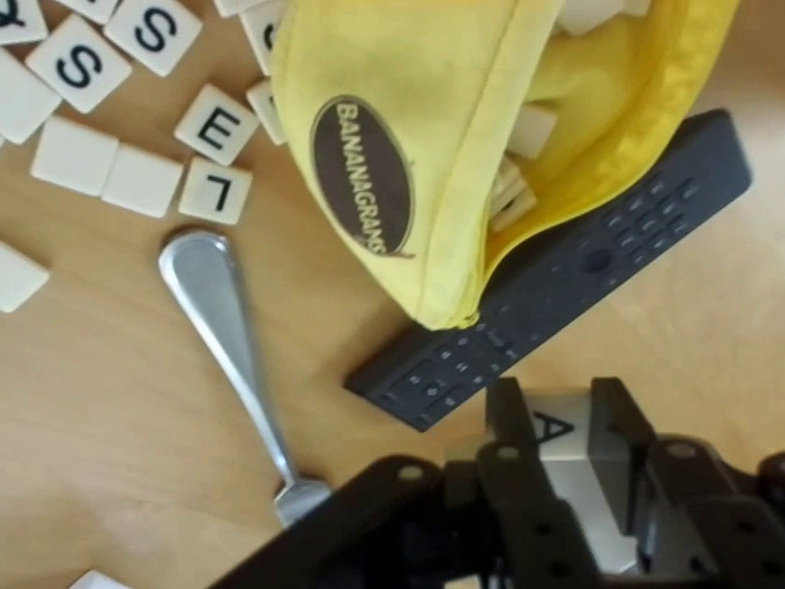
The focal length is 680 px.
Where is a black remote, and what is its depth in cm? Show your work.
Location: (583, 257)
Edges: (381, 407), (737, 140)
Span in the image = sqrt((737 - 381)^2 + (407 - 140)^2) = 445 px
Actual span: about 16.9 cm
Distance from the camera = focal length * actual span / span in the image = 680 * 16.9 / 445 = 25.8 cm
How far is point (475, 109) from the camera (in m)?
0.183
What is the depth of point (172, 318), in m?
0.240
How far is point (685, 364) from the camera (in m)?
0.367
